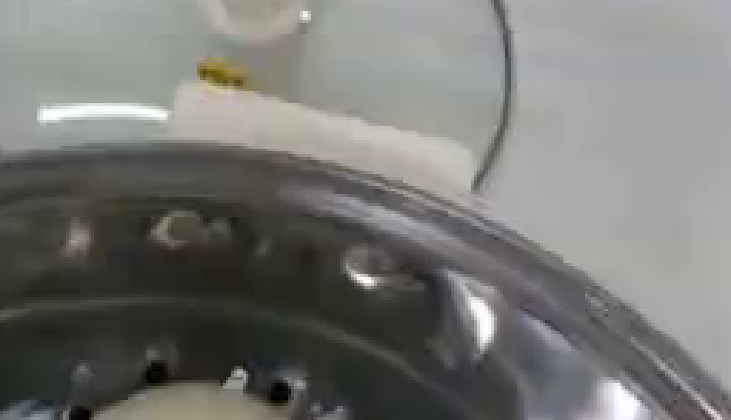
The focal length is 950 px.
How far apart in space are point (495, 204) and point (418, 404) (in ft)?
0.878

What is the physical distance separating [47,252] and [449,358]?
0.339ft

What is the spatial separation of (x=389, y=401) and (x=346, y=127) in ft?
0.233

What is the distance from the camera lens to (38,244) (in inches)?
8.70

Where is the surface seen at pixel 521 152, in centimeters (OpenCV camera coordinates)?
(7.7, -2.7, 52.9)

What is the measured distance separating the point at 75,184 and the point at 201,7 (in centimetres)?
32.9

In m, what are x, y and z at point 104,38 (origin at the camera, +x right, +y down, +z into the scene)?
(-0.138, -0.090, 0.499)

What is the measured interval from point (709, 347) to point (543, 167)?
120 mm

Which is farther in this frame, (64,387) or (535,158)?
(535,158)

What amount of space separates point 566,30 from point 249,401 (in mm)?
406

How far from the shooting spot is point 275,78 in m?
0.515

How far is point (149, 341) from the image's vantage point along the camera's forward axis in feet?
0.801

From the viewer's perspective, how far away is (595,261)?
50.6 cm

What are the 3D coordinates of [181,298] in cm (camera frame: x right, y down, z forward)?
(-4.8, 2.3, 24.5)

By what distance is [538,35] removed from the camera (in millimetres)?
573

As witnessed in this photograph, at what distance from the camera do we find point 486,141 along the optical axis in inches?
20.81

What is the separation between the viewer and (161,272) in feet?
0.785

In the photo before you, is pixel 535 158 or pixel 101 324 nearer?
pixel 101 324

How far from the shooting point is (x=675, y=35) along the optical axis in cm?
59.7

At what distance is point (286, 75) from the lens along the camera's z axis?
0.518 meters
